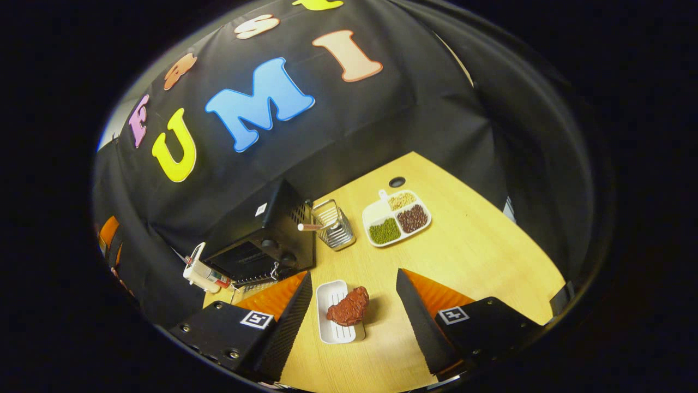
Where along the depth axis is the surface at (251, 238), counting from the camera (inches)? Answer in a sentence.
The surface at (251, 238) sits 12.9 inches from the camera.
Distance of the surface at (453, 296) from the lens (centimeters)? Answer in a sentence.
In camera coordinates, the surface at (453, 296) has a depth of 8.3 centimeters.
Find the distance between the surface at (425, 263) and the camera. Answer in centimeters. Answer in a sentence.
The range from the camera to the surface at (425, 263) is 29.6 centimeters.
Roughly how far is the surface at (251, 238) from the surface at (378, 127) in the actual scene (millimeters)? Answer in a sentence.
The real-world distance between the surface at (251, 238) and the surface at (378, 127) is approximately 554 millimeters.
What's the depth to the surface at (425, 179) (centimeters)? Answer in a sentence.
The range from the camera to the surface at (425, 179) is 48.9 centimeters.
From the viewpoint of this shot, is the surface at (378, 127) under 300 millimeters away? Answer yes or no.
no
